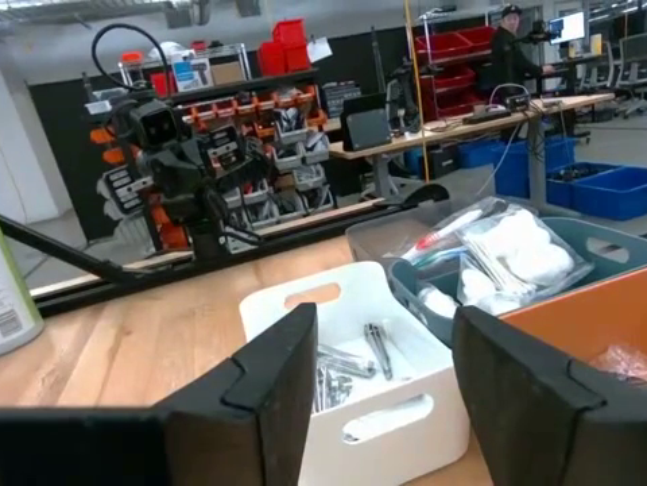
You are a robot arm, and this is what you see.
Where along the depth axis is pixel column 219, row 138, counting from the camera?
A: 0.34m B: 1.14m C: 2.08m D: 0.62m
D
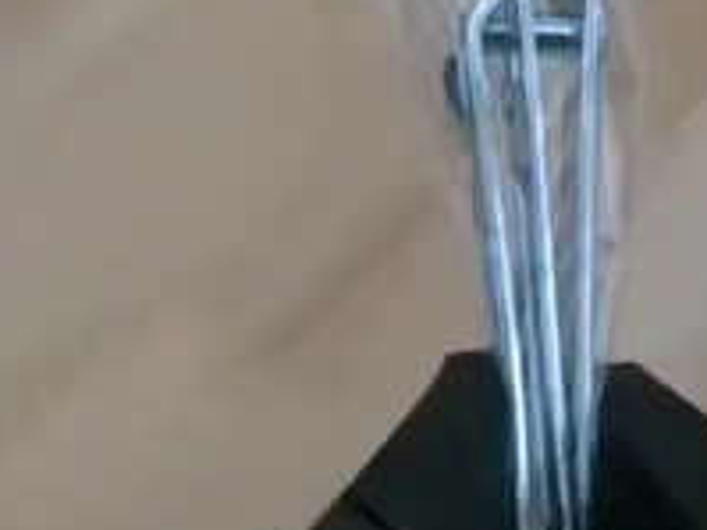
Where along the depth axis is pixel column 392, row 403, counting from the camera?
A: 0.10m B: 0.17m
B
